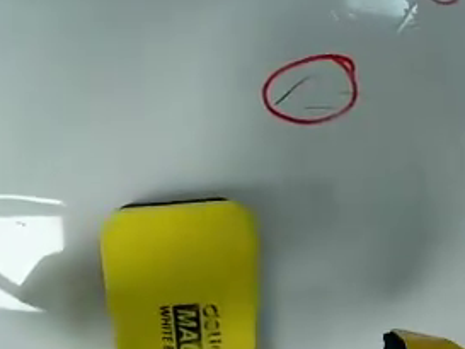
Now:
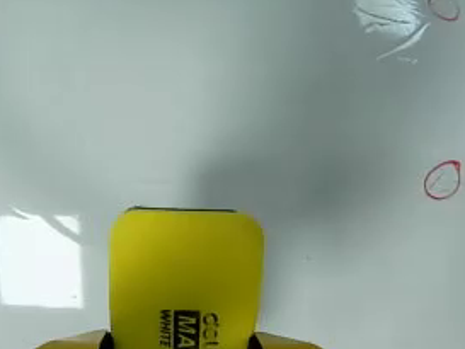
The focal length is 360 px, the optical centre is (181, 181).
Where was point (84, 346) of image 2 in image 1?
on the gripper
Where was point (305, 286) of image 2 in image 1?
[23, 269]
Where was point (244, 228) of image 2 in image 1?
moved
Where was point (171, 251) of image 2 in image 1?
moved
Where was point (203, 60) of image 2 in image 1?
out of view
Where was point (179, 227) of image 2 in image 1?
moved
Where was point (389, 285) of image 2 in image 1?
hidden
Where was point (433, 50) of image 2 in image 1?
out of view
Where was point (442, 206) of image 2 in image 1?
[313, 137]
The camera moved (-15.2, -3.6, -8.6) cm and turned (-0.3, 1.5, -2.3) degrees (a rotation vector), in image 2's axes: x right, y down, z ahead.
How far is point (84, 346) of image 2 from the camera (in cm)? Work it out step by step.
Same point in image 1: it moves with the camera, so can't triangulate
Estimated depth ≈ 8.9 cm
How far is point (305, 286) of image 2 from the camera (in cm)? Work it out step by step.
Same point in image 1: (23, 269)
Lens distortion: too large to triangulate
Estimated depth ≈ 21.9 cm
